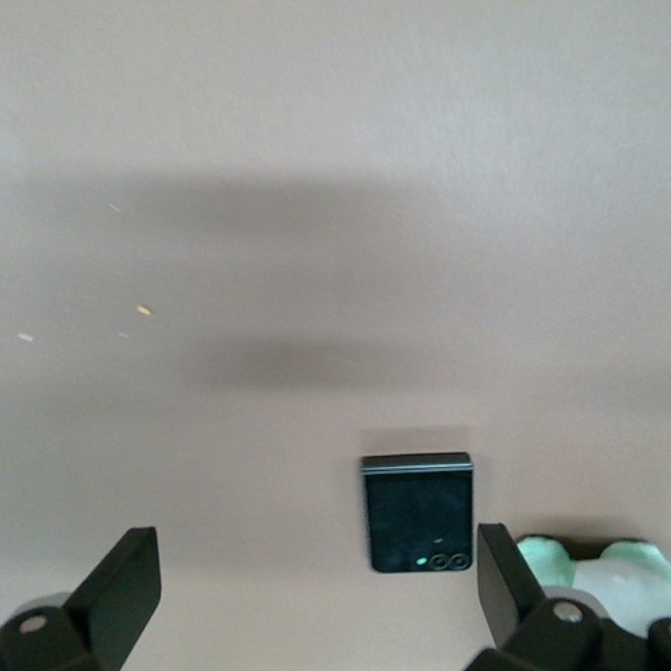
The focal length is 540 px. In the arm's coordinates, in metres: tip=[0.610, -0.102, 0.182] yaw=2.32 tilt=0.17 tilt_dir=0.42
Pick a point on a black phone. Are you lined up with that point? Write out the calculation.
Black phone: at (417, 495)
Going straight down, the gripper lands at: (350, 353)
Offset right in the image ≈ 0.043 m
Offset up in the image ≈ -0.095 m
Image right, in the arm's axes = (cos(yaw), sin(yaw)) = (cos(2.32), sin(2.32)) = (-0.681, 0.732)
Image up, in the arm's axes = (-sin(yaw), cos(yaw)) = (-0.732, -0.681)
Move = offset right × image right + offset up × image up = 0.043 × (-0.681, 0.732) + (-0.095) × (-0.732, -0.681) = (0.040, 0.096) m
Goal = tip + move = (0.610, -0.102) + (0.040, 0.096) = (0.650, -0.006) m
Length of the move = √(0.040² + 0.096²) = 0.104 m
Lined up (within 0.02 m)? 0.104 ≥ 0.02, so no
